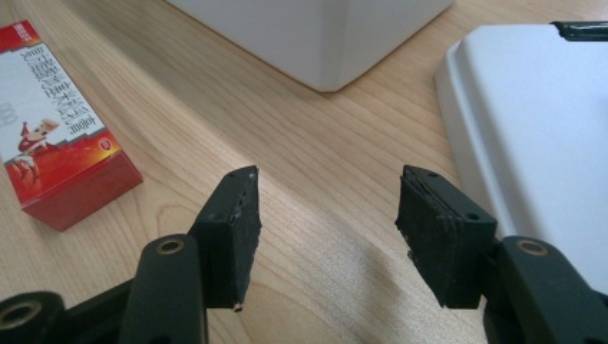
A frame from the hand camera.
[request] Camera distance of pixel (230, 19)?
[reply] That's 188 millimeters.
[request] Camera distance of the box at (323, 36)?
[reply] That's 144 millimeters.
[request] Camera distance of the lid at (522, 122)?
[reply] That's 127 millimeters.
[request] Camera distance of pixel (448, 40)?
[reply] That's 205 millimeters.
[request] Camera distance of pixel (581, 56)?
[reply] That's 150 millimeters.
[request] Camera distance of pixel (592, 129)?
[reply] That's 124 millimeters.
